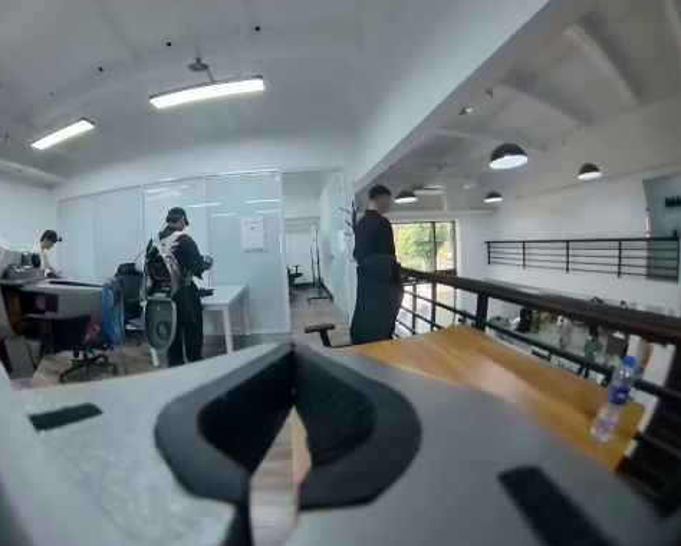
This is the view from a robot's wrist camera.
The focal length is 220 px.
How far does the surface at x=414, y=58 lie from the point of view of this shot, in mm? 1216mm
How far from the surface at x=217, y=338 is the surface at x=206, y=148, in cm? 275.9cm
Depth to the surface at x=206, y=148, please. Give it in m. 2.427m
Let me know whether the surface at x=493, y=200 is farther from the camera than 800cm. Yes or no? no
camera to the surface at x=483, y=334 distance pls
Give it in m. 1.084m
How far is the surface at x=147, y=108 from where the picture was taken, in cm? 179.7cm
